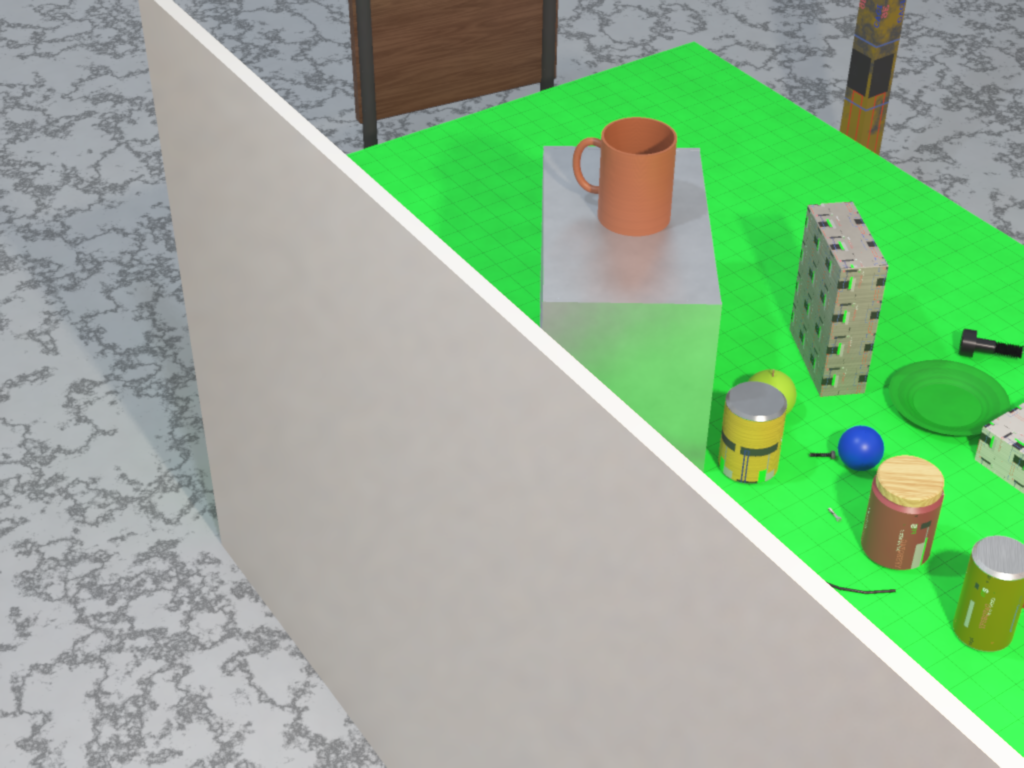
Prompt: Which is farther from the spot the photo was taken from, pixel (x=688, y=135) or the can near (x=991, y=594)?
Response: Pixel (x=688, y=135) sits farther back.

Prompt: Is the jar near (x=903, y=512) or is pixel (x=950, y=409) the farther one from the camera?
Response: Pixel (x=950, y=409), by depth.

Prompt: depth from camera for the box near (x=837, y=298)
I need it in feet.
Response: 6.5ft or so.

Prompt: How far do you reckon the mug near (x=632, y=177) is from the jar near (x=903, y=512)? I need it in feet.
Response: It's about 1.6ft.

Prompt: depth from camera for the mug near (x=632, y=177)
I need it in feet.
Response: Maybe 6.1ft.

